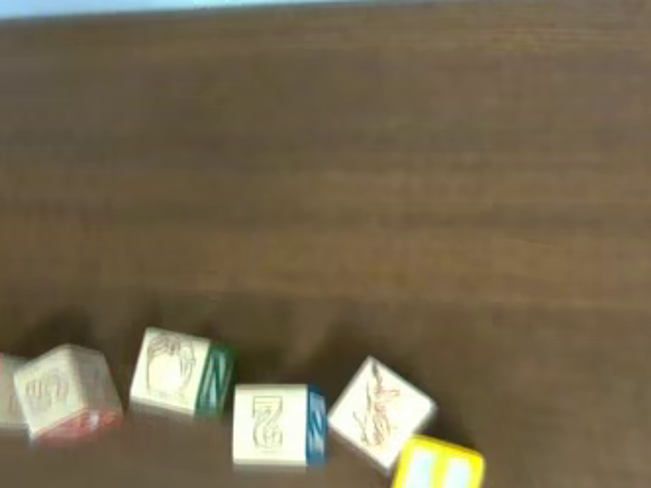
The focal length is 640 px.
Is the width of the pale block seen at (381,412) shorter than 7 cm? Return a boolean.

True

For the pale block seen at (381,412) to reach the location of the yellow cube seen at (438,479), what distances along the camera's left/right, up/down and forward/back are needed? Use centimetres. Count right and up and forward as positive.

2.0, -2.3, -0.9

